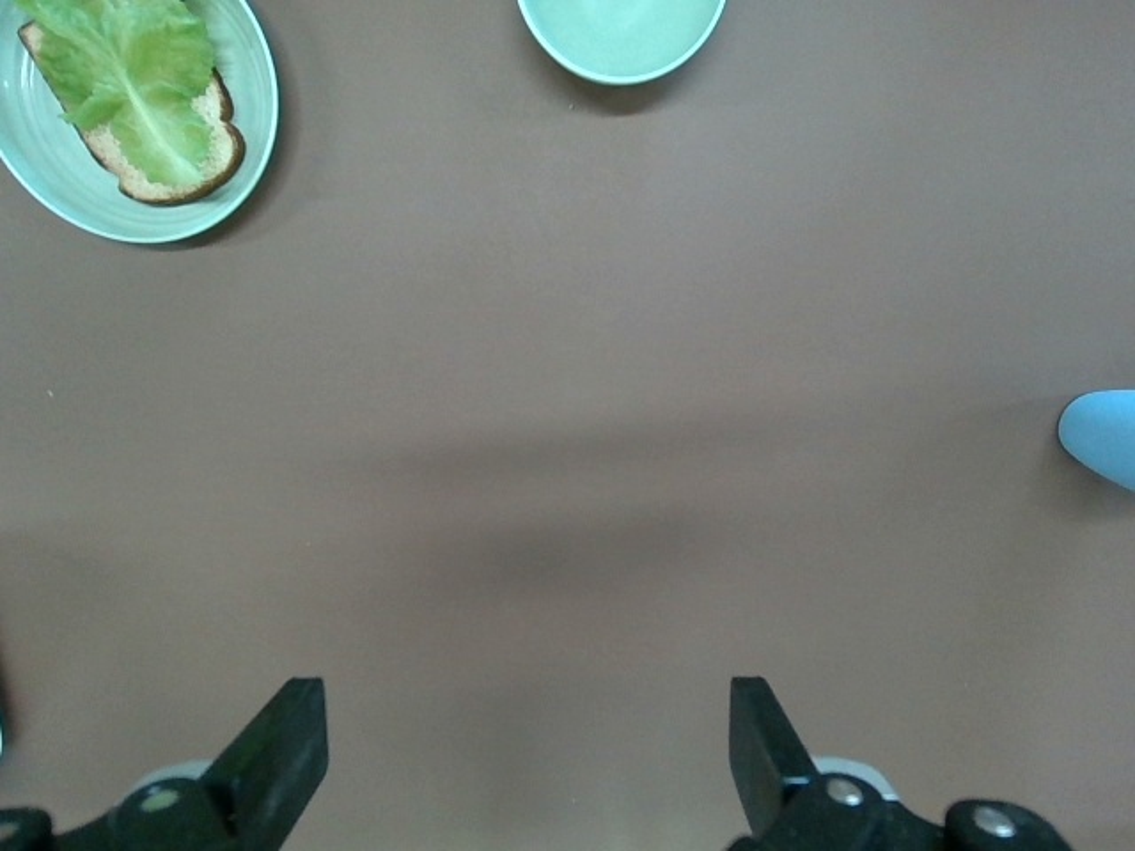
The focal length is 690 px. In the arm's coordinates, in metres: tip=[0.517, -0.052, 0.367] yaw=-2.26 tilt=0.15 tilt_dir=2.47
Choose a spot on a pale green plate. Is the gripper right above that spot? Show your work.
Pale green plate: at (616, 43)
Where the gripper would land: (558, 398)
Error right in the picture ≈ 0.044 m
Error up in the picture ≈ 0.245 m
Picture right, in the arm's axes = (cos(yaw), sin(yaw)) = (cos(-2.26), sin(-2.26)) = (-0.636, -0.772)
Picture up, in the arm's axes = (-sin(yaw), cos(yaw)) = (0.772, -0.636)
Move = error right * picture right + error up * picture up = 0.044 * (-0.636, -0.772) + 0.245 * (0.772, -0.636) = (0.161, -0.190) m
New position = tip + move = (0.517, -0.052) + (0.161, -0.190) = (0.678, -0.242) m
Distance to move = sqrt(0.161^2 + (-0.190)^2) = 0.249 m
Lined up (within 0.02 m)? 0.249 >= 0.02, so no
